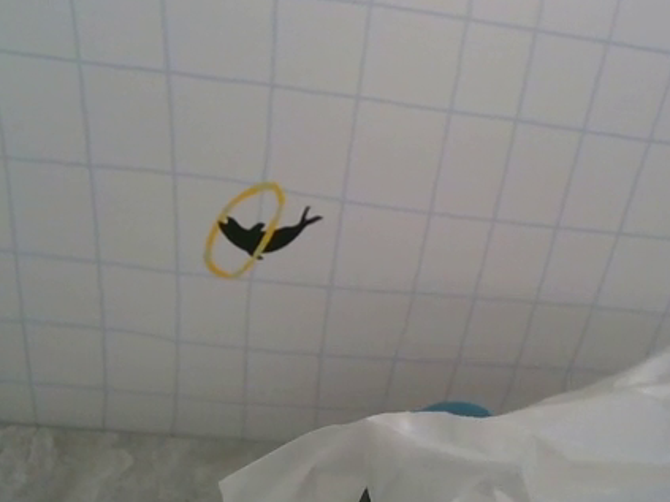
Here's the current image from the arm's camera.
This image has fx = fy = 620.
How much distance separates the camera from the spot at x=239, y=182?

0.562m

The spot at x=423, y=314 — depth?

0.618m

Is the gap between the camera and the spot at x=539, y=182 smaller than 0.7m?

Yes

